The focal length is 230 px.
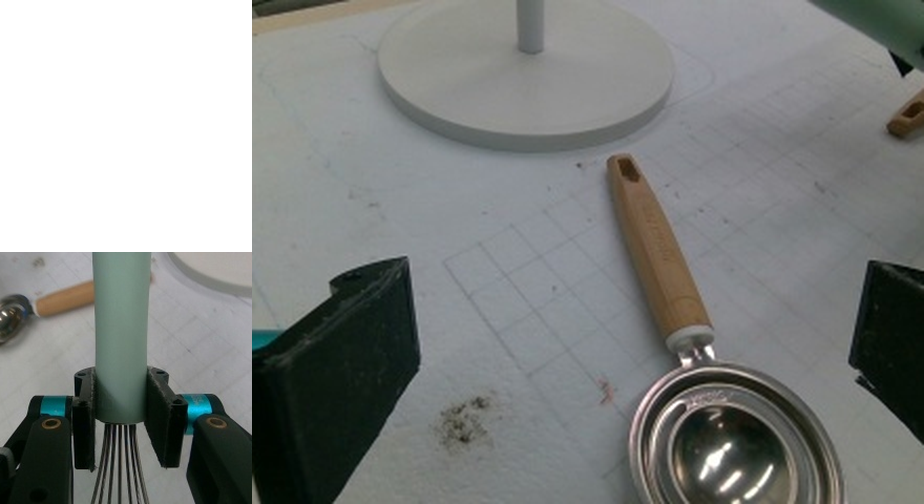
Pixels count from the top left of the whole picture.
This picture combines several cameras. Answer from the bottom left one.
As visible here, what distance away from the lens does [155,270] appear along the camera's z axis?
0.223 metres

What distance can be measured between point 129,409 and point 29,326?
205mm

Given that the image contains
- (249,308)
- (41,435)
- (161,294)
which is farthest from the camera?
(161,294)

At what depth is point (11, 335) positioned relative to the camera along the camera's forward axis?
0.774ft

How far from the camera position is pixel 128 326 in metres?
0.082

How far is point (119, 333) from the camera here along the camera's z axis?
0.270 ft

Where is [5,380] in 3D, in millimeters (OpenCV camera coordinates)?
(-128, 3, 228)

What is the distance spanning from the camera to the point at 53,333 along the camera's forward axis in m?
0.233

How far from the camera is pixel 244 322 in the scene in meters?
0.180

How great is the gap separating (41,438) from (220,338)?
0.524 ft

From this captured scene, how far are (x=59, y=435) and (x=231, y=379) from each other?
0.462ft

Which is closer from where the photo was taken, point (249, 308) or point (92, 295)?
point (249, 308)

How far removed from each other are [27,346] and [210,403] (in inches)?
8.29

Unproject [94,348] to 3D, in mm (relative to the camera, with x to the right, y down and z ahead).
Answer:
(-30, -28, 210)

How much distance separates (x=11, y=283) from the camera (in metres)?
0.289

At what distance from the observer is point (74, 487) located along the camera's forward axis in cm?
16.8

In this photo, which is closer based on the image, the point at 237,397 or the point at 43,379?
the point at 237,397
